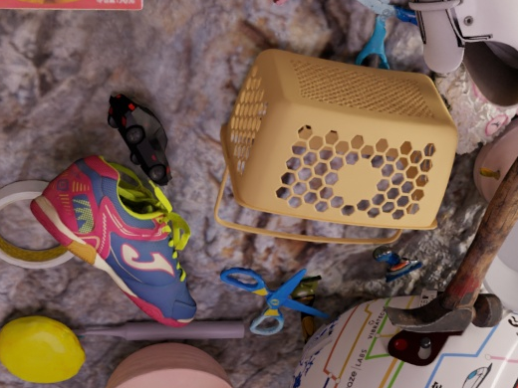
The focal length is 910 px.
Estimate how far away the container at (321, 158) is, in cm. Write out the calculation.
Edges: (220, 137), (458, 137)
Physical size parallel to the image plane ≈ 20.8 cm
Size in pixels = 458 - 220 = 238 px
Depth = focal length * physical size / size in pixels = 910 * 20.8 / 238 = 79.5 cm
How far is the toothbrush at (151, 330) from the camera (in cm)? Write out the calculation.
Edges: (74, 332), (248, 329)
Physical size parallel to the image plane ≈ 18.7 cm
Size in pixels = sqrt((248 - 74)^2 + (332 - 329)^2) = 174 px
Depth = focal length * physical size / size in pixels = 910 * 18.7 / 174 = 97.8 cm
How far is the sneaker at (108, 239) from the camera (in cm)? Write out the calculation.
Edges: (40, 192), (195, 313)
Physical size parallel to the image plane ≈ 18.2 cm
Size in pixels = sqrt((195 - 40)^2 + (313 - 192)^2) = 197 px
Depth = focal length * physical size / size in pixels = 910 * 18.2 / 197 = 84.1 cm
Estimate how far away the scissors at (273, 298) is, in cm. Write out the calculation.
Edges: (220, 274), (326, 317)
Physical size parallel to the image plane ≈ 12.1 cm
Size in pixels = sqrt((326 - 220)^2 + (317 - 274)^2) = 114 px
Depth = focal length * physical size / size in pixels = 910 * 12.1 / 114 = 96.6 cm
